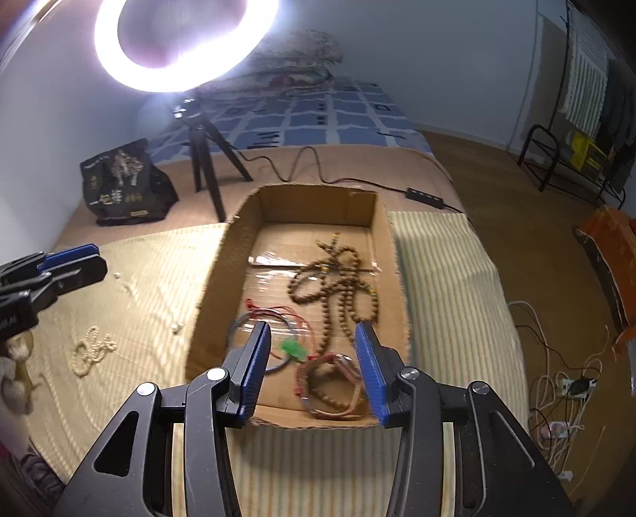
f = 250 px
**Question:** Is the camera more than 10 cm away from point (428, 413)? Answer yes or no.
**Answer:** No

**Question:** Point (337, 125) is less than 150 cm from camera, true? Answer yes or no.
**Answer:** Yes

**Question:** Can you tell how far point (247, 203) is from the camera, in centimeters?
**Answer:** About 29.3 cm

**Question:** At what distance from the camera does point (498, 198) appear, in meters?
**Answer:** About 0.928 m

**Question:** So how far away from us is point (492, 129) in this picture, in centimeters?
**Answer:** About 122.6 cm

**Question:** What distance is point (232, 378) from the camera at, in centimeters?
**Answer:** About 7.1 cm

